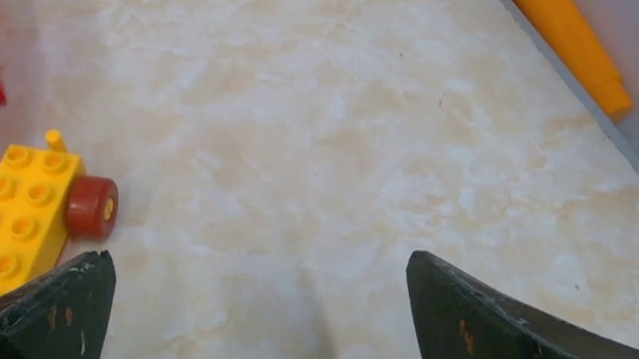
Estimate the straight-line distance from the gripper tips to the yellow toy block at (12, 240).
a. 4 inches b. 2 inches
a

